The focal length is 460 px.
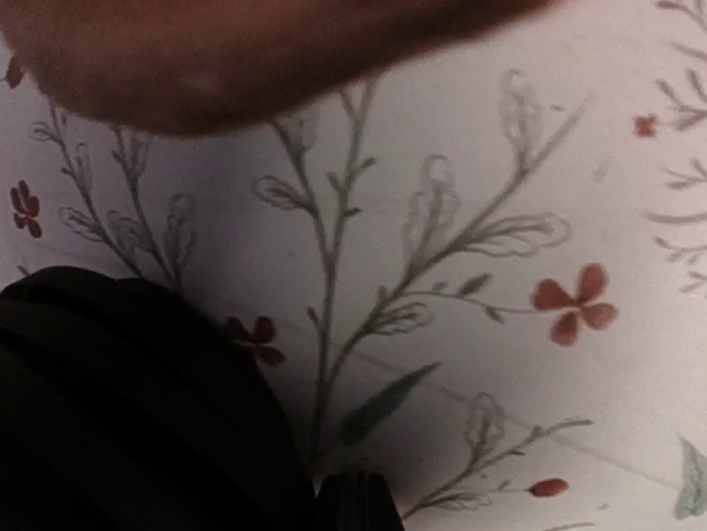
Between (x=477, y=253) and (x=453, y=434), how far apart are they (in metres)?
0.037

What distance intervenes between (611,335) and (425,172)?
1.63 inches

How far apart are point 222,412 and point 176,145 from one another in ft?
0.169

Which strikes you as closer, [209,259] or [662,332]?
[662,332]

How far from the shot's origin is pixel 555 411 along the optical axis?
77 millimetres

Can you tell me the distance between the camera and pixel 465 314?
0.251 ft

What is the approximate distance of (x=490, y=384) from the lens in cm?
7.9

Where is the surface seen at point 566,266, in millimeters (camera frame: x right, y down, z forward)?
(34, 0, 68)

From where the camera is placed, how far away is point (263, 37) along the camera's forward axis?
0.070 meters

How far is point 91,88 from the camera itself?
0.280 feet

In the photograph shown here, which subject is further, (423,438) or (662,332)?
(423,438)

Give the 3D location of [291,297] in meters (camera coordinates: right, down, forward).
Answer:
(-0.012, 0.006, 0.086)

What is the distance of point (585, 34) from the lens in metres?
0.055

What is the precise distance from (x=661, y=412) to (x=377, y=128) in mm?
73

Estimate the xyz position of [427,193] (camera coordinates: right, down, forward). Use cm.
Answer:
(1.2, -1.1, 7.1)

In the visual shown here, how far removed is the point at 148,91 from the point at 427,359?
0.074 metres

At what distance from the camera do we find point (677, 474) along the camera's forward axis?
7.2cm

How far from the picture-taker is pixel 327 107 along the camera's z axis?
72mm

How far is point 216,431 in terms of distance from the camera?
0.253ft

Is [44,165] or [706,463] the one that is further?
[44,165]

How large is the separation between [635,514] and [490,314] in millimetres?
61
